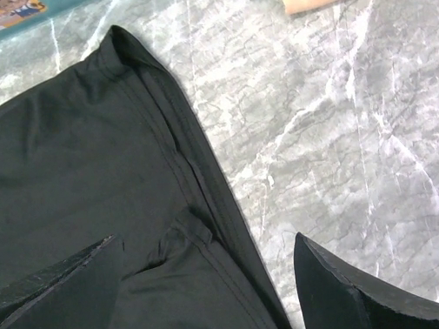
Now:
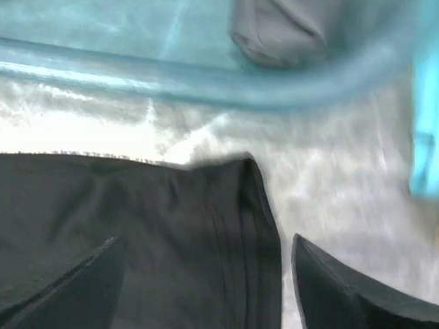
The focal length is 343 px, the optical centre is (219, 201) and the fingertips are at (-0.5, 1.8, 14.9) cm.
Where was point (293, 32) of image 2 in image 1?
out of view
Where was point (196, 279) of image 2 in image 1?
[130, 137]
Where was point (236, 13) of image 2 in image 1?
out of view
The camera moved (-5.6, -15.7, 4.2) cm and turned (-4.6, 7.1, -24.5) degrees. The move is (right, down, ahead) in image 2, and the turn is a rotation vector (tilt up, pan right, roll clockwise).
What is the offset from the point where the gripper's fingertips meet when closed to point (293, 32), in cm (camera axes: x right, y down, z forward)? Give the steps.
Same point in image 1: out of view, so can't triangulate
Depth by eye ~ 17.2 cm
Right of the camera ~ 3.8 cm
Down from the camera ~ -8.6 cm
Offset = (right, down, depth) - fingertips = (3.8, -8.6, 17.2) - (-0.5, 1.8, 14.9) = (4.3, -10.4, 2.3) cm
Would closing now pinch that exact spot? no
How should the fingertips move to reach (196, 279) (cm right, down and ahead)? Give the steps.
Same point in image 1: (130, 137)
Lens distortion: small
Corrected for the turn = (130, 137) rotated by (4.6, -7.1, 24.5) degrees = (125, 63)
Disparity in y = 63 - 279 = -216 px
Pixels from centre = 63 - 201 = -138 px
Depth = (focal length * move down - pixels from centre * move ahead) / disparity = (343 * (-15.7) - (-138) * 4.2) / (-216) = (-5385.1 - (-579.6)) / (-216) = -4805.5 / (-216) = 22.2 cm
Right of the camera = (x - centre x) * depth / focal length = (196 - 219) * 22.2 / 343 = -1.5 cm
Down from the camera = (y - centre y) * depth / focal length = (279 - 201) * 22.2 / 343 = 5.0 cm
Offset = (right, down, depth) - fingertips = (-1.5, 5.0, 22.2) - (-0.5, 1.8, 14.9) = (-1.0, 3.2, 7.3) cm
Would closing now pinch that exact spot? no
